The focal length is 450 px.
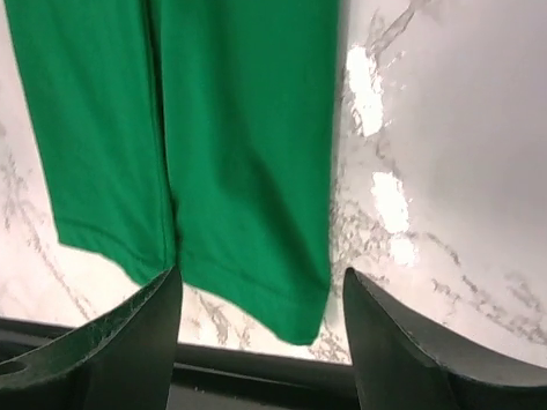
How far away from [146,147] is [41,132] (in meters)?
0.10

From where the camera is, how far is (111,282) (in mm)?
315

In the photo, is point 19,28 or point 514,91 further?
point 19,28

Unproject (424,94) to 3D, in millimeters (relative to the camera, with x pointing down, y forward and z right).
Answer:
(-39, 160, 53)

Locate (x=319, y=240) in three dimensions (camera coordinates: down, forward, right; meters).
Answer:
(0.016, 0.201, 0.020)

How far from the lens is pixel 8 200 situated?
13.86 inches

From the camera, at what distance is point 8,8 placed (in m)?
0.26

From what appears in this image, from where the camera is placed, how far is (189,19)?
7.38 inches

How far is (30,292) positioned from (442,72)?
1.255 feet

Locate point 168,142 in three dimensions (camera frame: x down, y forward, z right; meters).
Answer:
(-0.030, 0.218, -0.051)

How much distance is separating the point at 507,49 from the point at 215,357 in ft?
0.76

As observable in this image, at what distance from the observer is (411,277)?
0.622 ft

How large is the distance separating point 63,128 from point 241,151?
13.5 centimetres

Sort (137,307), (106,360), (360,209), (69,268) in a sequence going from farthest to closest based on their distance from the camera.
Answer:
1. (69,268)
2. (360,209)
3. (137,307)
4. (106,360)

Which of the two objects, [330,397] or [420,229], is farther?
[330,397]

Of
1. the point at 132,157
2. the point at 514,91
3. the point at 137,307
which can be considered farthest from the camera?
the point at 132,157

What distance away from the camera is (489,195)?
0.16m

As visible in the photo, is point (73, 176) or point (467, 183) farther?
point (73, 176)

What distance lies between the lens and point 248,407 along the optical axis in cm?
28.2

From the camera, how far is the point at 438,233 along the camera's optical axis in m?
0.18

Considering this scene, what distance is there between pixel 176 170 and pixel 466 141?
13.4 centimetres

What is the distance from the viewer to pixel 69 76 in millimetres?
252

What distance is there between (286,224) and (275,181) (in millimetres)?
20
